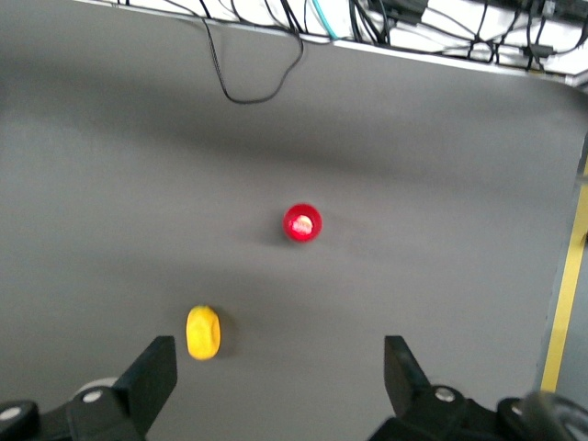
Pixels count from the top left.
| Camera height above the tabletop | 562 millimetres |
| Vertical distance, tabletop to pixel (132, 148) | 0 millimetres |
